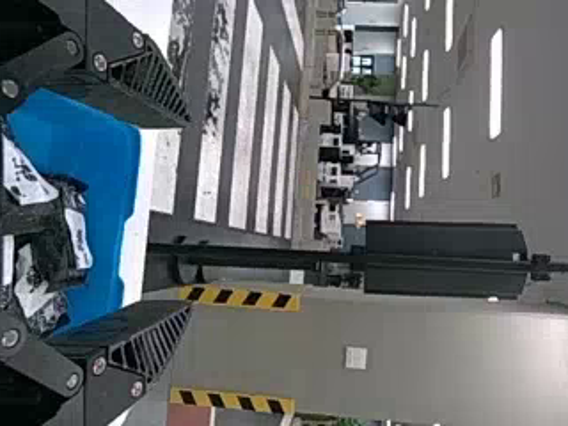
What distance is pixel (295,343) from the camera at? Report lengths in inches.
Pixel (295,343) is at a depth of 94.6 inches.
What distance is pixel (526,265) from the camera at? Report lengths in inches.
Pixel (526,265) is at a depth of 59.5 inches.
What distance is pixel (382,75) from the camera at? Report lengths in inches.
Pixel (382,75) is at a depth of 293.0 inches.
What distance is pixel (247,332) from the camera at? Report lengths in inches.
Pixel (247,332) is at a depth of 97.1 inches.
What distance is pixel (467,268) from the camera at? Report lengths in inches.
Pixel (467,268) is at a depth of 62.1 inches.
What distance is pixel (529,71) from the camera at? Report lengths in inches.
Pixel (529,71) is at a depth of 136.2 inches.
